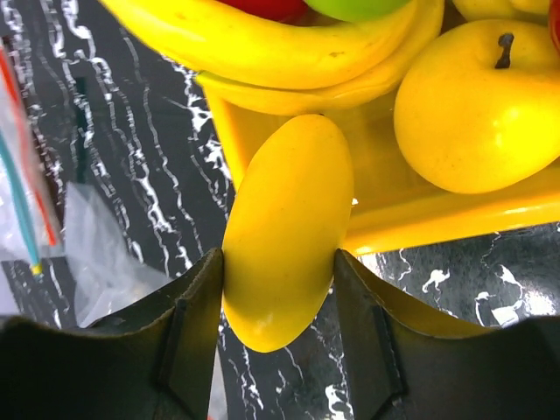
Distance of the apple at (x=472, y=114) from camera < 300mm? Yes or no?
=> Yes.
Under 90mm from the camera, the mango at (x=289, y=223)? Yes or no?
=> No.
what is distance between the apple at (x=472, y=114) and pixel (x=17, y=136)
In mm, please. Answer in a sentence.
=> The segment joining the apple at (x=472, y=114) and pixel (x=17, y=136) has a length of 499mm.
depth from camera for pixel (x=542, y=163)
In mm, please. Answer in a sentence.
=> Pixel (x=542, y=163) lies at roughly 143mm from the camera.
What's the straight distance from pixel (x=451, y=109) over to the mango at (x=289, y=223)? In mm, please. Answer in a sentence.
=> distance from pixel (x=451, y=109) to the mango at (x=289, y=223) is roughly 85mm
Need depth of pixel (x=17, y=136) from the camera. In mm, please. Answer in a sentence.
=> From the viewpoint of this photo, pixel (x=17, y=136) is 420mm away.
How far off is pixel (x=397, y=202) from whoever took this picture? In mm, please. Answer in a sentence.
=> Pixel (x=397, y=202) has a depth from the camera of 226mm.
